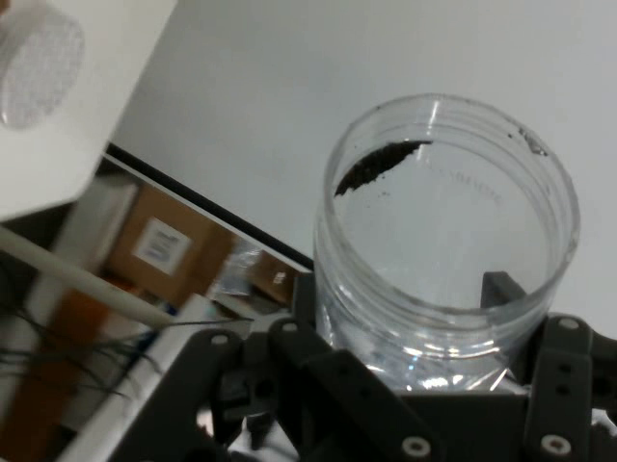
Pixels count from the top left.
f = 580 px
**Question:** Is the surface at column 9, row 84 farther from the camera than the surface at column 192, row 177, or is it the other way around?
**Answer:** the surface at column 192, row 177

**Question:** Is the surface at column 310, row 189 farther from the camera than the surface at column 33, row 66, or is it the other way around?
**Answer:** the surface at column 310, row 189

**Question:** Looking at this photo, what's the depth of the surface at column 336, row 40? No need to be exact.
**Answer:** roughly 39 inches

**Question:** Please report the distance between the lens and the surface at column 524, row 20. No need to be exact.
**Answer:** roughly 37 inches

**Question:** distance camera the surface at column 331, row 65
No need to be exact.
**Answer:** roughly 40 inches

**Question:** If you measured straight from the surface at column 336, row 40 to the surface at column 33, row 66 with a ruler, what would you get? No need to be exact.
**Answer:** roughly 30 inches

